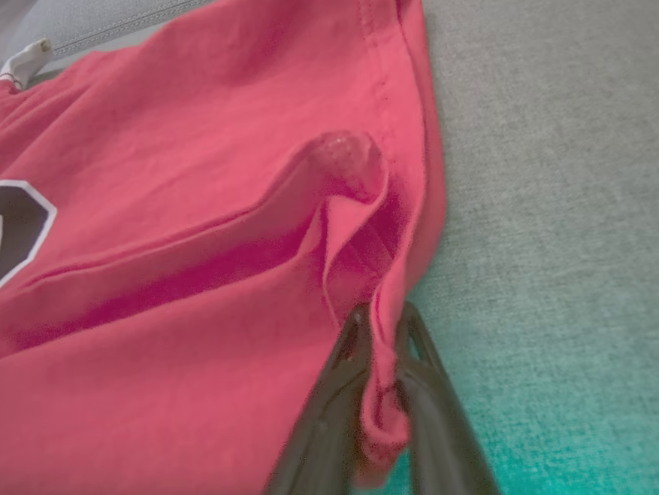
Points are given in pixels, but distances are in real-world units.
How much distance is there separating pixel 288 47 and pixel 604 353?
0.170 meters

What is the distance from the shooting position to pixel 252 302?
112 mm

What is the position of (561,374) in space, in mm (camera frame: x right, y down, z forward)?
(56, 30, 80)

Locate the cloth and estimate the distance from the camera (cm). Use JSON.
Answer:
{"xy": [160, 247], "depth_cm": 12.4}

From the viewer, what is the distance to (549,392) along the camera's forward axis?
79 mm

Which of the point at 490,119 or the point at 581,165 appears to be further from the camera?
the point at 490,119

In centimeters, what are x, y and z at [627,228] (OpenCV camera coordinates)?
(8.5, -0.6, 9.6)

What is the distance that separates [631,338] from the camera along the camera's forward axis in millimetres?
80

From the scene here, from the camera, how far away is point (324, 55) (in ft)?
0.560

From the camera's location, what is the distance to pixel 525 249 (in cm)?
10.0

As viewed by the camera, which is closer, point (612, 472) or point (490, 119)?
point (612, 472)

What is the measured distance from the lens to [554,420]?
0.249 ft

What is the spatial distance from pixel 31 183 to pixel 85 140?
1.03 inches

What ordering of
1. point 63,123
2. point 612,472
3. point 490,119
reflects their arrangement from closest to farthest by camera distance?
point 612,472
point 490,119
point 63,123

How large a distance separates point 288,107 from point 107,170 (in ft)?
0.249

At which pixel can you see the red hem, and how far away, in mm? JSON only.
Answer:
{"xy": [382, 375], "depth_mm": 77}

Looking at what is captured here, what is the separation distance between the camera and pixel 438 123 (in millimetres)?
133

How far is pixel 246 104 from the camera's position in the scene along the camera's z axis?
0.549 ft

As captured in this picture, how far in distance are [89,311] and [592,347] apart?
0.150 metres
